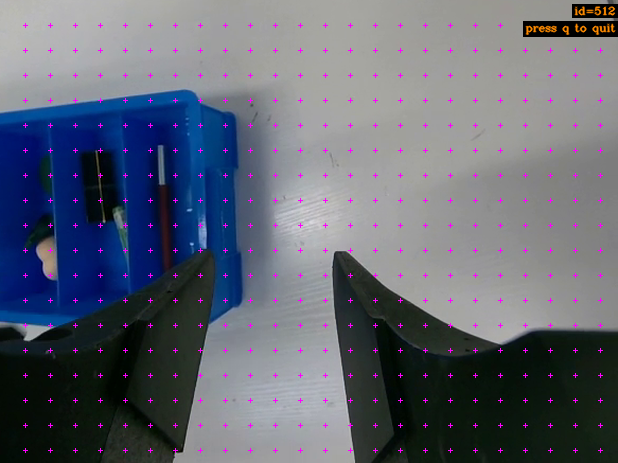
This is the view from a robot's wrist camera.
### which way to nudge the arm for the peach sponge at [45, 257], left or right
left

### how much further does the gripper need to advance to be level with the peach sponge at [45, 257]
0.153 m

